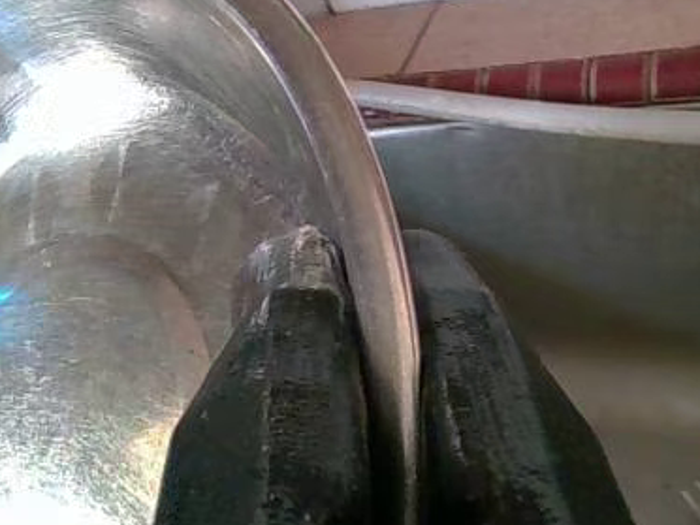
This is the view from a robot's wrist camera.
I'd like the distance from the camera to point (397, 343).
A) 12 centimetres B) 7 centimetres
B)
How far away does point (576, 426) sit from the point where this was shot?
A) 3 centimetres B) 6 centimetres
B)
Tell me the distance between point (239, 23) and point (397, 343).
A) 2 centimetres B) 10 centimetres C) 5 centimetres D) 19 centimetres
C)
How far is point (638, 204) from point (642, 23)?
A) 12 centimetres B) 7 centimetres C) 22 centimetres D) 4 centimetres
B)
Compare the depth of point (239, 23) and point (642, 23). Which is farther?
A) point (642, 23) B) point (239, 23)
A)
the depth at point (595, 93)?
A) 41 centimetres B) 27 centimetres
B)
